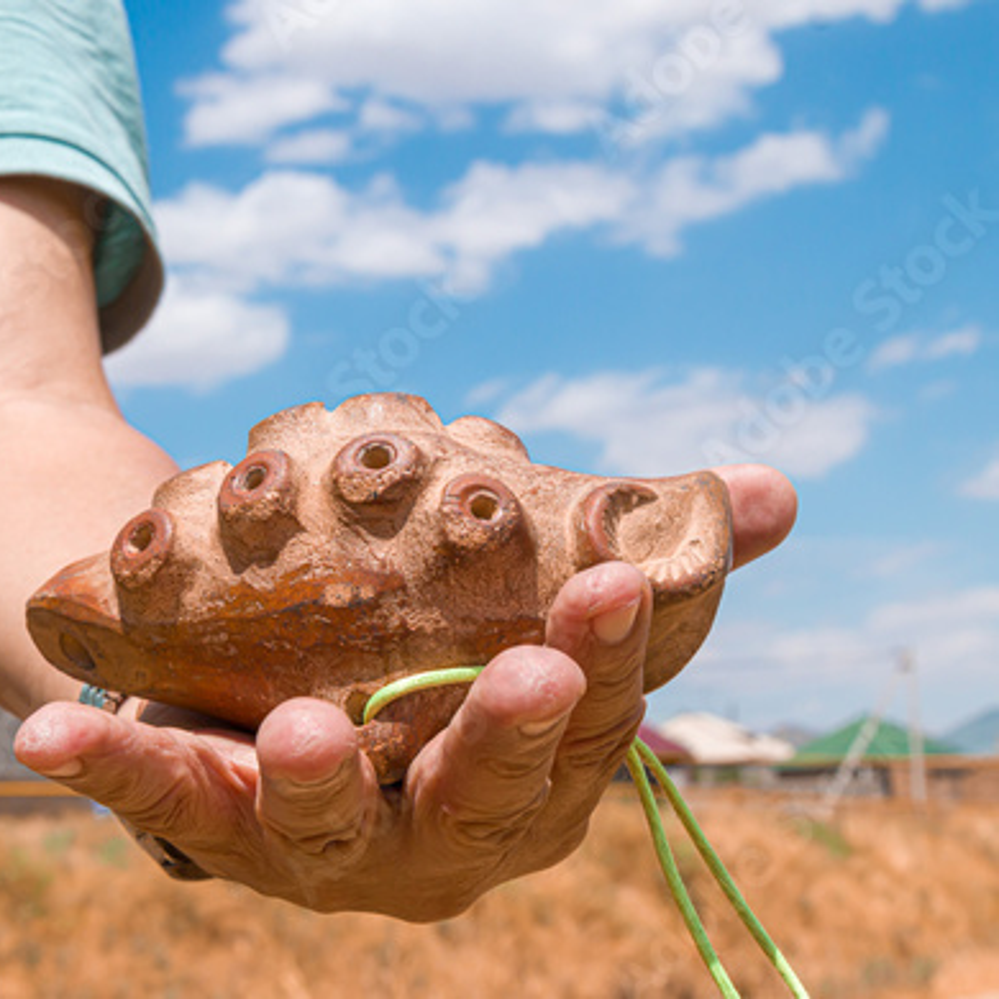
length (the clay ocarina) ... 6.1 in
distance camera to the clay ocarina ... 16.1 in
